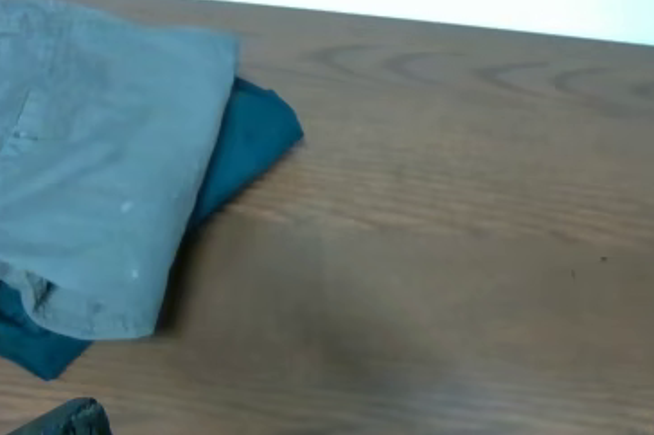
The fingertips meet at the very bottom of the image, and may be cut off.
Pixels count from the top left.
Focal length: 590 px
How far is the grey garment at column 13, row 177 from my fingertips?
(A) 16 inches
(B) 6 inches
(C) 27 inches
(D) 10 inches
A
